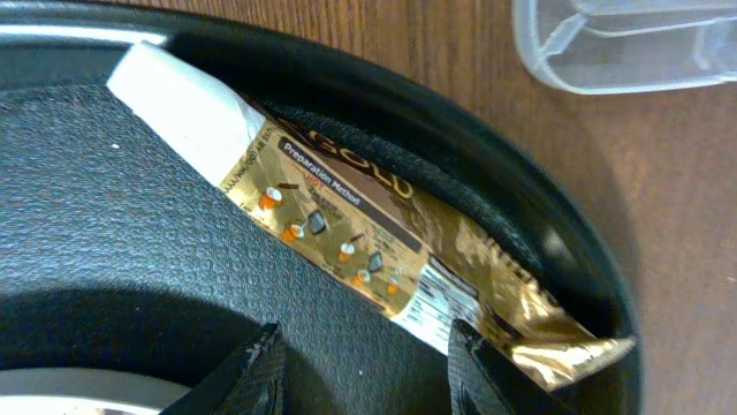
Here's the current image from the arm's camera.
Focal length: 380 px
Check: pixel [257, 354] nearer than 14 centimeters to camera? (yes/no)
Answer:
yes
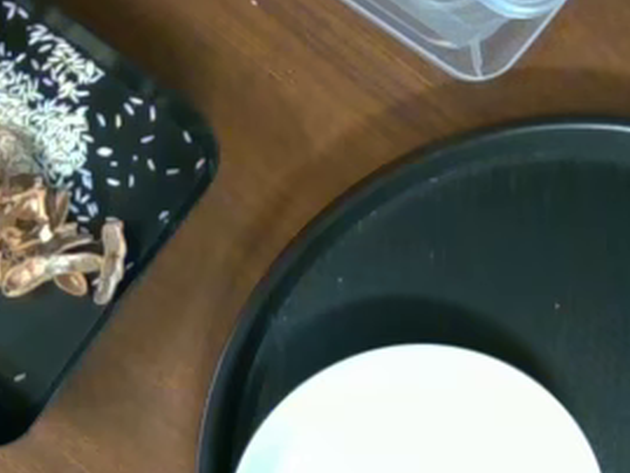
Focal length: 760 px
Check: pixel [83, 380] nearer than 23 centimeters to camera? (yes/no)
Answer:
no
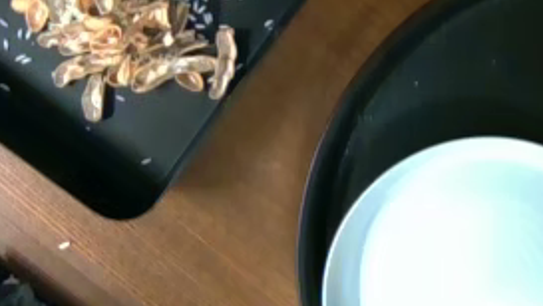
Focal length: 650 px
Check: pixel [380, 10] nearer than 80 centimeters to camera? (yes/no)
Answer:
yes
